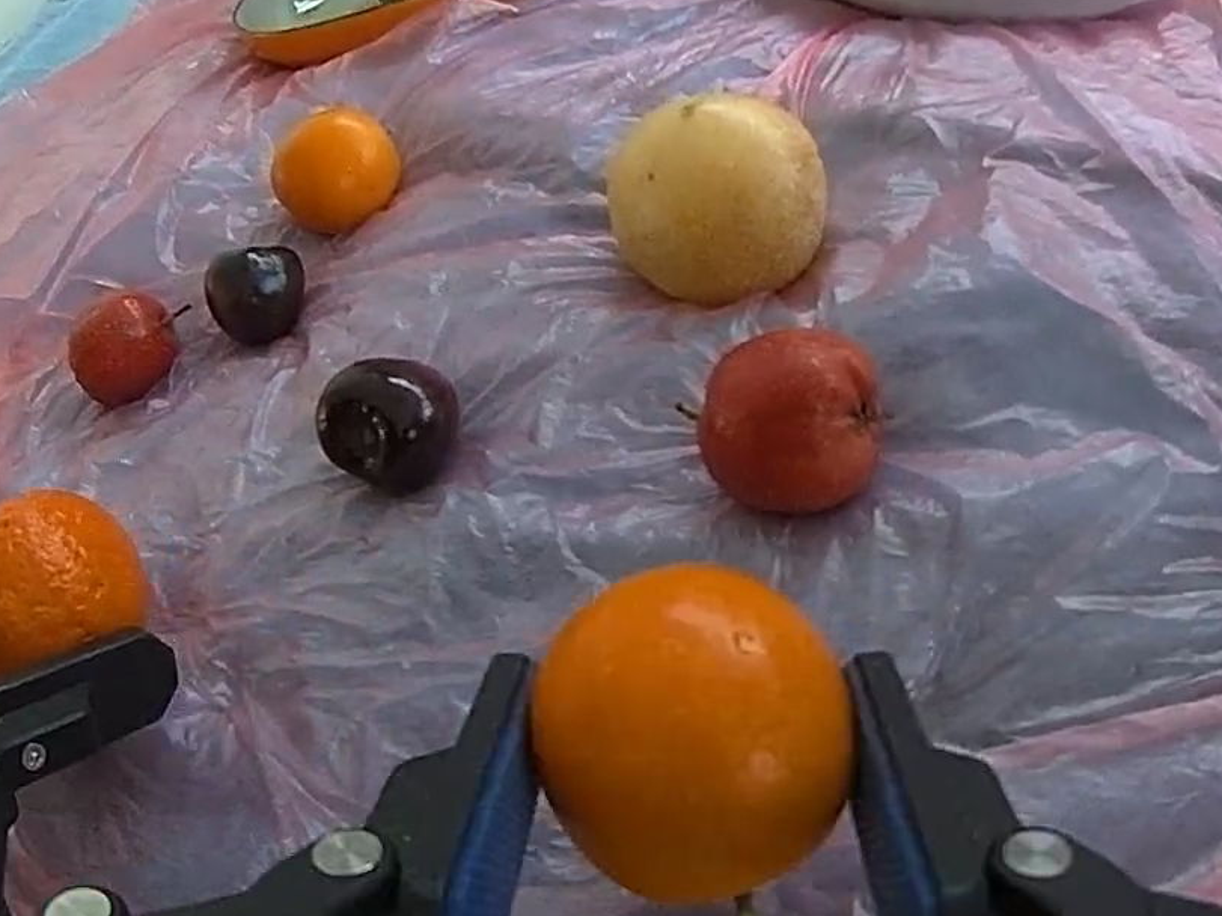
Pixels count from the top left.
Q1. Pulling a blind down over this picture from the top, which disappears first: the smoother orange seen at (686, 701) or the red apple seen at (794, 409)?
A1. the red apple

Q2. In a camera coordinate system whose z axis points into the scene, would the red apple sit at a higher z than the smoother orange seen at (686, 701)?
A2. yes

